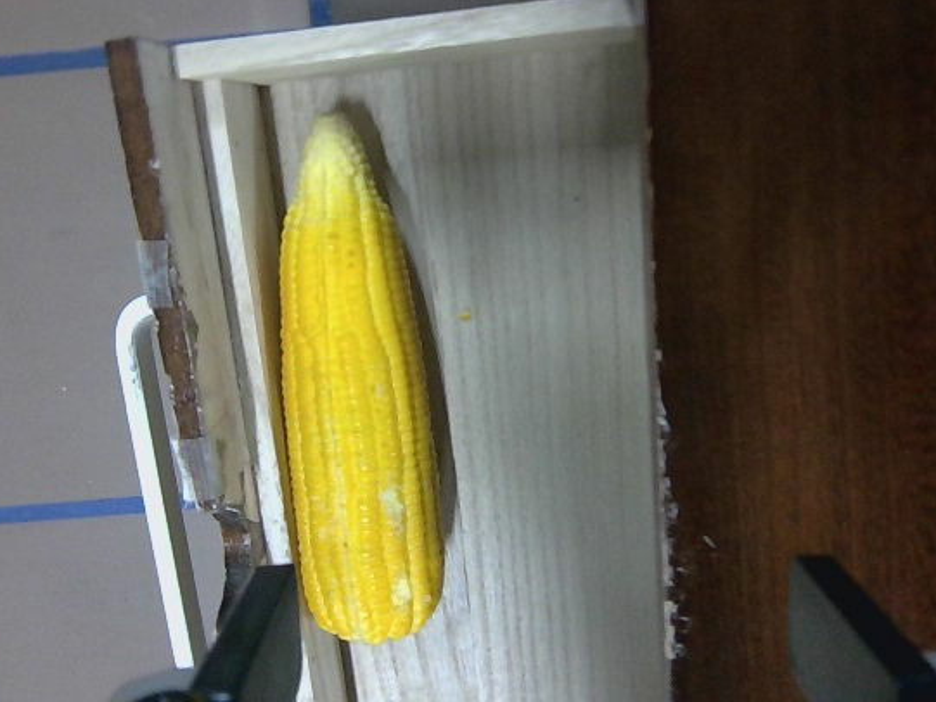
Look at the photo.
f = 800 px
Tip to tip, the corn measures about 18.7 cm.
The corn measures 4.7 cm across.
